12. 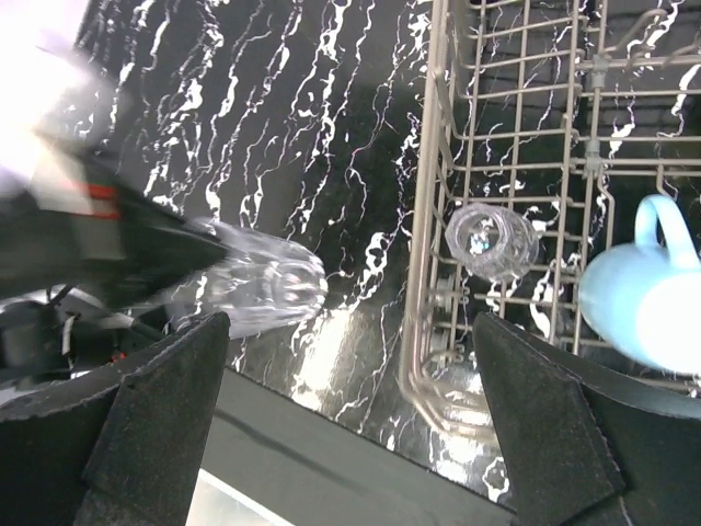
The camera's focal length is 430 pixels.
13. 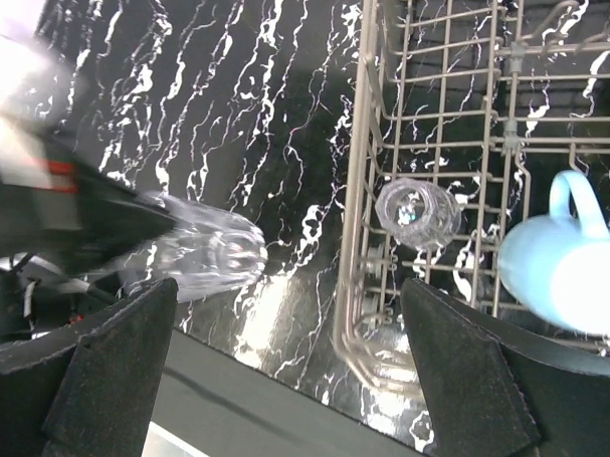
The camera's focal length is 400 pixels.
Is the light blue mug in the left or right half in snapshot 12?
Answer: right
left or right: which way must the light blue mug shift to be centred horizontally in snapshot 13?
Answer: left
